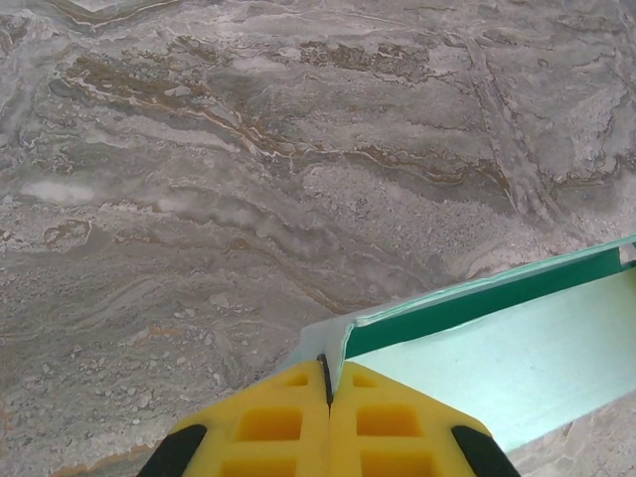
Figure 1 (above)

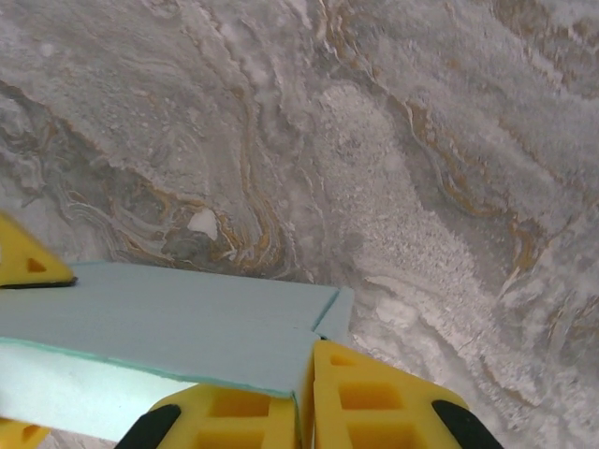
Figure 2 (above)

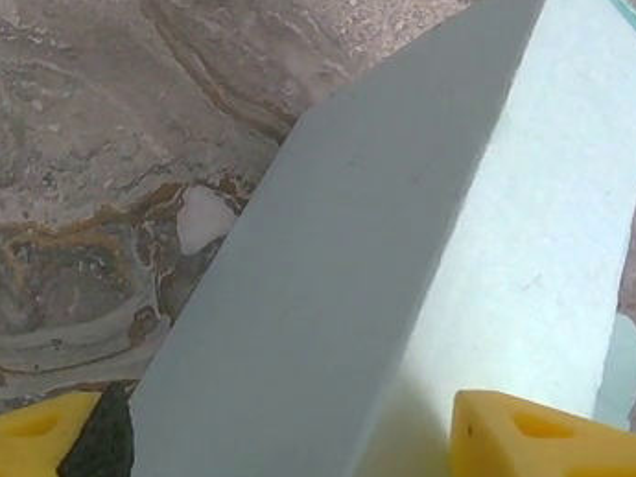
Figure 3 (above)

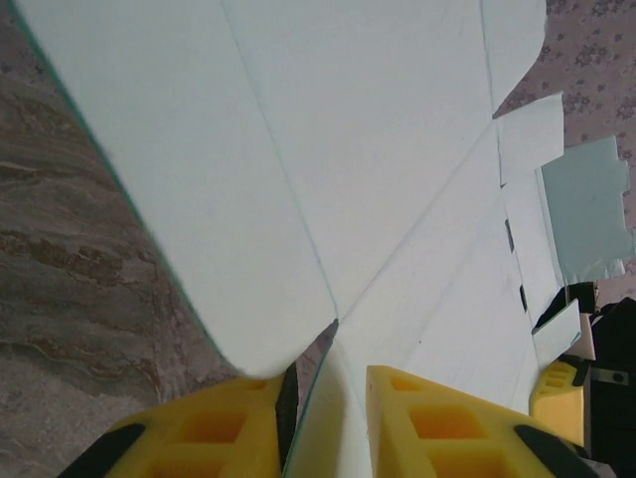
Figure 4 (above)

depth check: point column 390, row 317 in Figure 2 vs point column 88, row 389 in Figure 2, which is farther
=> point column 390, row 317 in Figure 2
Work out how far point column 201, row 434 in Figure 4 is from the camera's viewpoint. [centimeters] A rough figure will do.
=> 6 centimetres
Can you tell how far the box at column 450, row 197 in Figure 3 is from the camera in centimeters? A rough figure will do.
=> 11 centimetres
